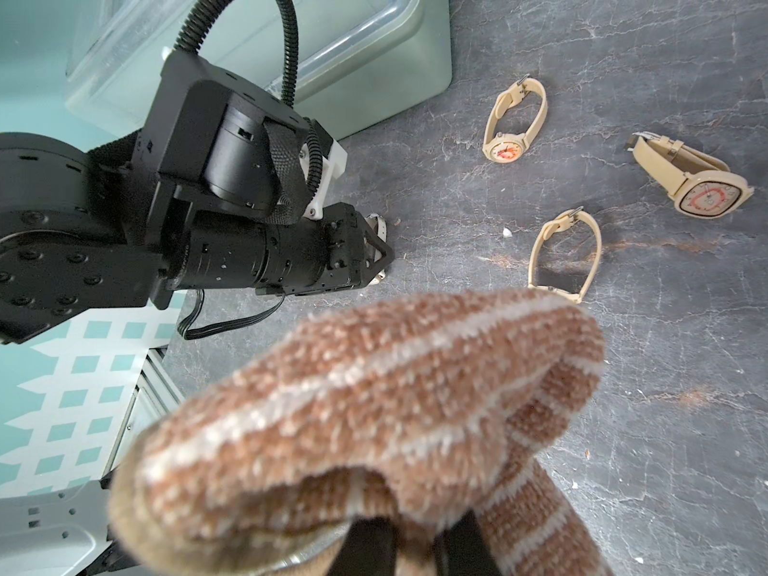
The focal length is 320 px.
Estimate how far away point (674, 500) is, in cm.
22.2
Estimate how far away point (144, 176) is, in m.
0.163
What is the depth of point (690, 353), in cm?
23.0
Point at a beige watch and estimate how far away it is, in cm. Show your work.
Location: (705, 190)
Opposite edges: (673, 201), (698, 150)
Size in the image = √((698 - 673)² + (201 - 150)²) = 57 px
True size ≈ 4.0 cm
Depth = focal length · true size / size in the image = 320 · 4.0 / 57 = 22.5 cm
